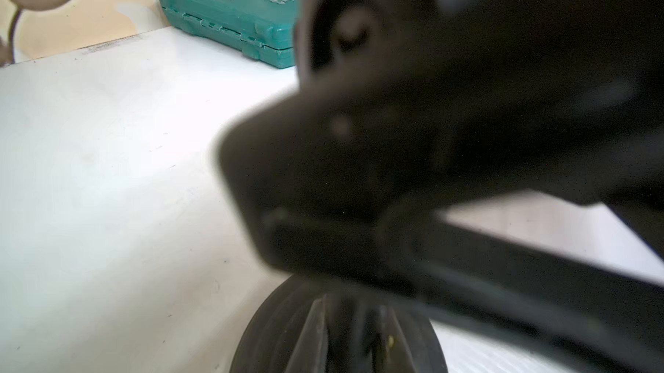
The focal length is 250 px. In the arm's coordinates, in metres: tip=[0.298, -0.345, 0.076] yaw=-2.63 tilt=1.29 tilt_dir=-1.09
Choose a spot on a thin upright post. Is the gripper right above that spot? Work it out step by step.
Thin upright post: pixel (345, 333)
Spot straight below the gripper: (339, 355)
Error right in the image ≈ -0.004 m
Error up in the image ≈ -0.013 m, after correcting for the viewing angle (in raw pixels, the point is above the landing spot)
Image right, in the arm's axes = (cos(yaw), sin(yaw)) = (cos(-2.63), sin(-2.63)) = (-0.872, -0.490)
Image up, in the arm's axes = (-sin(yaw), cos(yaw)) = (0.490, -0.872)
Move = error right × image right + error up × image up = -0.004 × (-0.872, -0.490) + (-0.013) × (0.490, -0.872) = (-0.003, 0.013) m
New position = tip + move = (0.298, -0.345) + (-0.003, 0.013) = (0.295, -0.332) m
Distance to move = √((-0.003)² + 0.013²) = 0.013 m
Lined up (within 0.02 m)? 0.013 < 0.02, so yes
